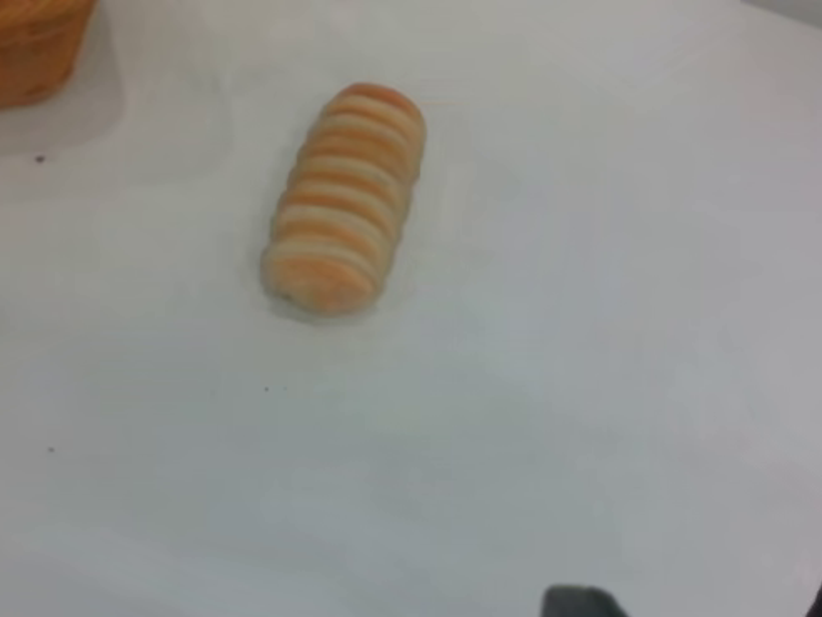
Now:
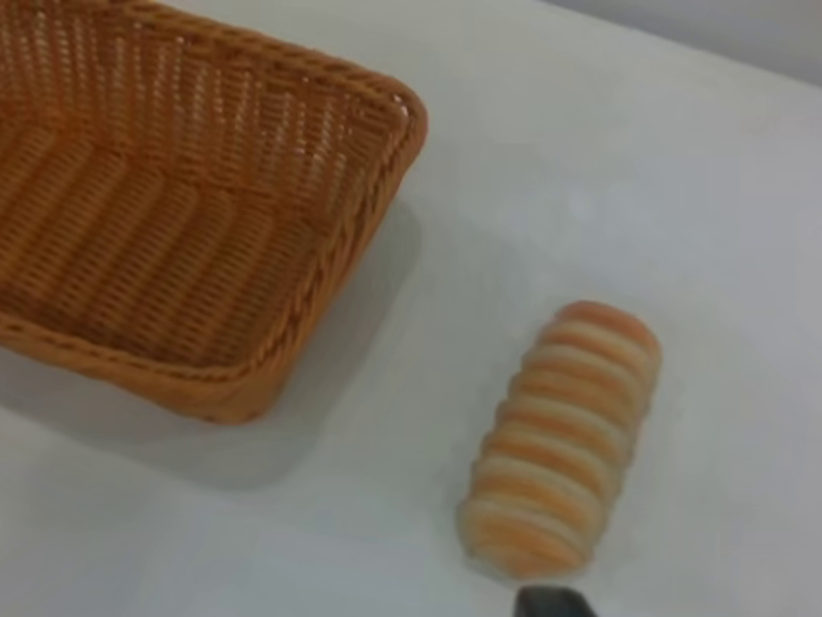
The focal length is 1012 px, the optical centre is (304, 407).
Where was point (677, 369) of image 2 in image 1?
[441, 151]
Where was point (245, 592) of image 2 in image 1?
[66, 342]
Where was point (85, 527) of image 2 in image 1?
out of view
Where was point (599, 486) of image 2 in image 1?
[386, 227]
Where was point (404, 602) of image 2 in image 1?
[219, 343]
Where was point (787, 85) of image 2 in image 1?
out of view
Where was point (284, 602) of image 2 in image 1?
[105, 348]
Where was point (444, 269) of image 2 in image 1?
[230, 67]
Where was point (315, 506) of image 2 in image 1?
[127, 267]
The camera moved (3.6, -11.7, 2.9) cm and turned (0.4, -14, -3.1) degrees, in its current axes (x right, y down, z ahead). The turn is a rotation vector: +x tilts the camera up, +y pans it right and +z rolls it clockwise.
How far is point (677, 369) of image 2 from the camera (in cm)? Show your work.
Match in image 1: (441, 151)
Lens distortion: small
Corrected for the turn = (441, 151) rotated by (-0.4, 14, 3.1) degrees = (721, 157)
Shift in y = 157 - 369 = -212 px
Pixels from centre = 157 - 407 = -250 px
Depth = (focal length · move down - pixels from centre · move ahead) / shift = (1012 · (-11.7) - (-250) · 2.9) / (-212) = (-11840.4 - (-725)) / (-212) = -11115.4 / (-212) = 52.4 cm
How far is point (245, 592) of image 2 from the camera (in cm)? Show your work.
Match in image 1: (66, 342)
Lens distortion: small
Corrected for the turn = (66, 342) rotated by (-0.4, 14, 3.1) degrees = (321, 345)
Shift in y = 345 - 592 = -247 px
Pixels from centre = 345 - 407 = -62 px
Depth = (focal length · move down - pixels from centre · move ahead) / shift = (1012 · (-11.7) - (-62) · 2.9) / (-247) = (-11840.4 - (-179.8)) / (-247) = -11660.6 / (-247) = 47.2 cm
